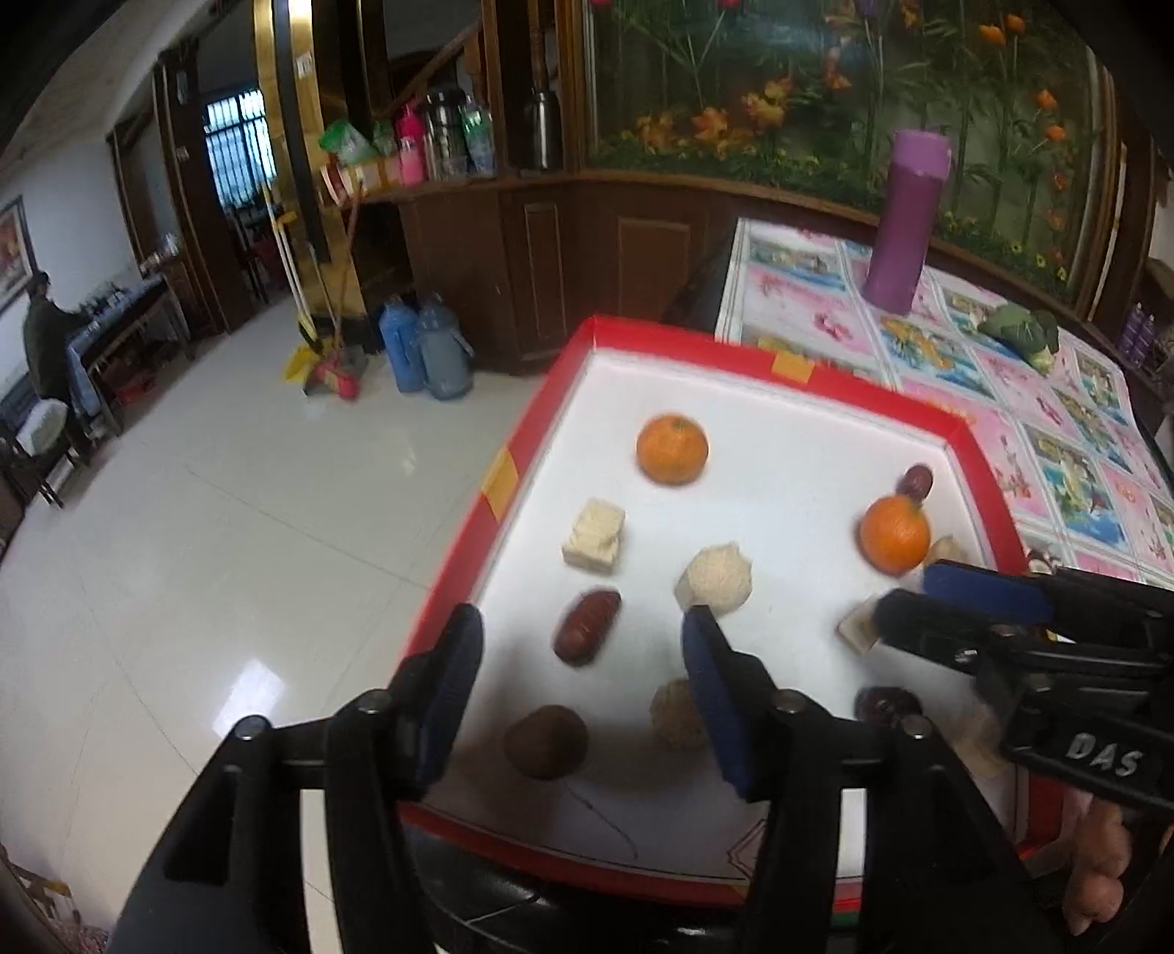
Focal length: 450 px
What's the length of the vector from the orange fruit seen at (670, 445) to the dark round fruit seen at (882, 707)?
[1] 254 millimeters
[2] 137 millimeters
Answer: [2]
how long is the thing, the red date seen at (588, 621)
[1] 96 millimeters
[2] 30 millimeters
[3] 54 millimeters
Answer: [2]
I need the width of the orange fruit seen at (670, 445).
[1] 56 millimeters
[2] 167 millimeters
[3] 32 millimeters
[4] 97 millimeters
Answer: [3]
